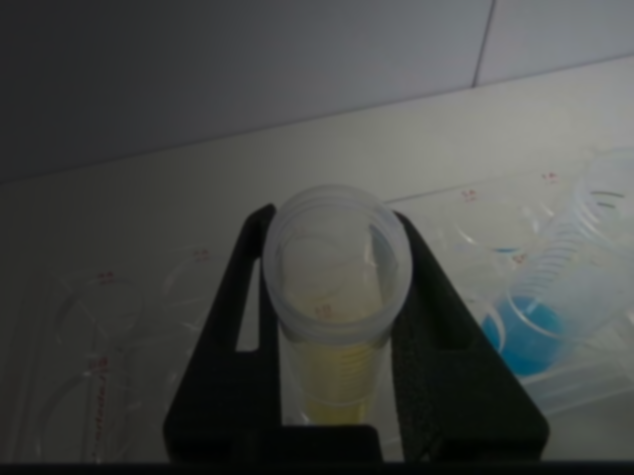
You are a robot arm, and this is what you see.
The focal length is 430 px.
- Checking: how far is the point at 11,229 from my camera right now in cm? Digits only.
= 28.3
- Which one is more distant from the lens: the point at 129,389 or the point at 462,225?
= point at 462,225
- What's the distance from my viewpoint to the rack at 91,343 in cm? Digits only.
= 22.1
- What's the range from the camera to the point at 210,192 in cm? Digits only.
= 30.0
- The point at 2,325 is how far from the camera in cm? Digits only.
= 23.1
